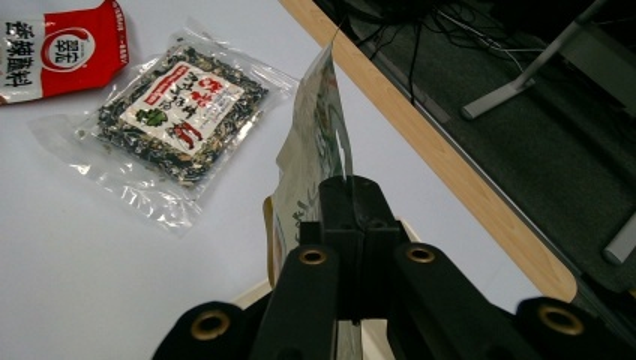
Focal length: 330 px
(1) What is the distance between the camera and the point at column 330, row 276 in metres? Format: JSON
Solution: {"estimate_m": 0.064}
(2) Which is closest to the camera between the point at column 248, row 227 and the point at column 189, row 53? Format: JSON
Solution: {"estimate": "point at column 248, row 227"}
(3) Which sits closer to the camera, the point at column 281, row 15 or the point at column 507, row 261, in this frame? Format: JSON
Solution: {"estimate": "point at column 507, row 261"}
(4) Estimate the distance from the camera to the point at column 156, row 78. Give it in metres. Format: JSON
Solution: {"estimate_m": 0.415}
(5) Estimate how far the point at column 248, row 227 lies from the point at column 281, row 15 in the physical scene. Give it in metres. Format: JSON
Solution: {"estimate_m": 0.370}
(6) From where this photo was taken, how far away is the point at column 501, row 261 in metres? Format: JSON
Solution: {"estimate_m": 0.408}
